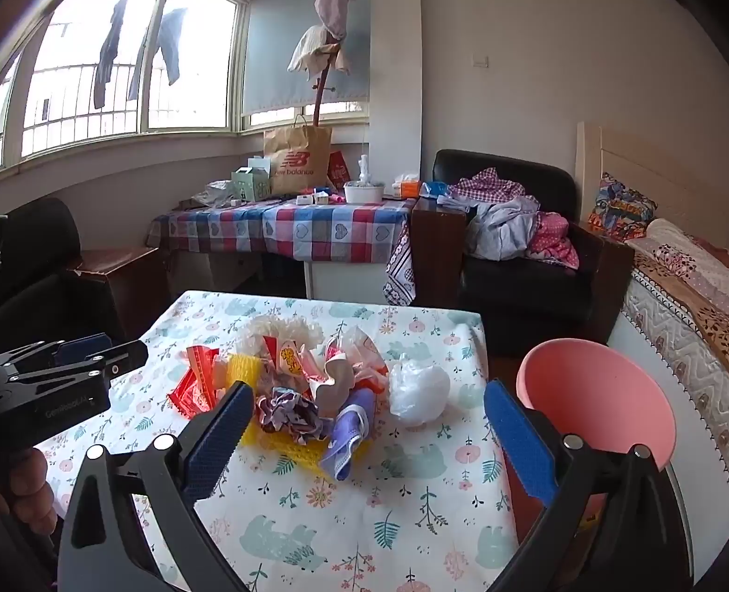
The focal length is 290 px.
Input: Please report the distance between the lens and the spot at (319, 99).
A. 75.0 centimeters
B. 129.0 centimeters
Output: B
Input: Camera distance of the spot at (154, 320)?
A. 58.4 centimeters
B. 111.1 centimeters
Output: A
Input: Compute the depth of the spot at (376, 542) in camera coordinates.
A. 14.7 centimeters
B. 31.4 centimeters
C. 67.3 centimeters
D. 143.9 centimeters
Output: A
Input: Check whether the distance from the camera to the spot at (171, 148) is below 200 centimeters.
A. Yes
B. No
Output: A
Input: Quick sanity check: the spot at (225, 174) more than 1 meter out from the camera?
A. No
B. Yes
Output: B
